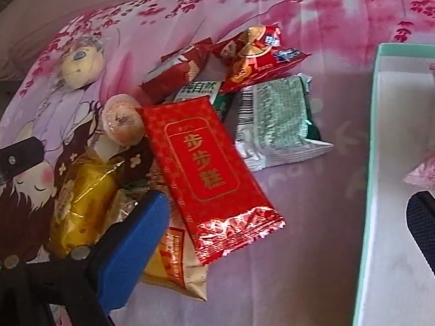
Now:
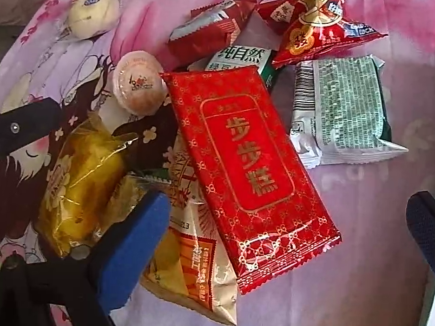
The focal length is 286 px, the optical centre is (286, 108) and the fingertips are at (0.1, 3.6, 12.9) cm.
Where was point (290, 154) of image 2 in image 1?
[235, 158]
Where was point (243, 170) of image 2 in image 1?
[198, 171]
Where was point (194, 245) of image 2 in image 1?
[168, 233]
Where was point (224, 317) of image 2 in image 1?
[195, 292]
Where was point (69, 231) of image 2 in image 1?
[75, 240]
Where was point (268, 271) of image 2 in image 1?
[221, 247]
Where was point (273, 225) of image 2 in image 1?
[222, 211]
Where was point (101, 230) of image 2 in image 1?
[100, 234]
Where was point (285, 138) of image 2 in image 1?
[231, 146]
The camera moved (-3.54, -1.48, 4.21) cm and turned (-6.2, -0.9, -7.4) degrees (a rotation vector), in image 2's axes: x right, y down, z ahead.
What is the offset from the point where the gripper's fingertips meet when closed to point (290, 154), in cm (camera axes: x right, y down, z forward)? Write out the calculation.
Same point in image 1: (235, 158)
Lens distortion: small
With the camera's turn undone = (235, 158) rotated by (6.2, 0.9, 7.4) degrees = (236, 120)
Parallax in x = 236 - 290 = -54 px
Pixels from centre = 236 - 286 = -50 px
Depth = (focal length * move right - pixels from centre * move ahead) / parallax = (286 * (-3.54) - (-50) * 4.21) / (-54) = (-1012.44 - (-210.5)) / (-54) = -801.94 / (-54) = 14.9 cm
Right of the camera = (x - centre x) * depth / focal length = (290 - 286) * 14.9 / 286 = 0.2 cm
Down from the camera = (y - centre y) * depth / focal length = (154 - 108) * 14.9 / 286 = 2.4 cm
From the fingertips = (right, down, depth) - fingertips = (0.2, 2.4, 14.9) - (0.1, 3.6, 12.9) = (0.1, -1.2, 2.0) cm
Between the fingers? no
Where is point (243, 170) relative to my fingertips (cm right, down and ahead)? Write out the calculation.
Same point in image 1: (198, 171)
Lens distortion: too large to triangulate
Estimated depth: about 12.8 cm
Right of the camera = (x - centre x) * depth / focal length = (243 - 286) * 12.8 / 286 = -1.9 cm
Down from the camera = (y - centre y) * depth / focal length = (170 - 108) * 12.8 / 286 = 2.8 cm
From the fingertips = (right, down, depth) - fingertips = (-1.9, 2.8, 12.8) - (0.1, 3.6, 12.9) = (-2.0, -0.8, -0.1) cm
Between the fingers? maybe
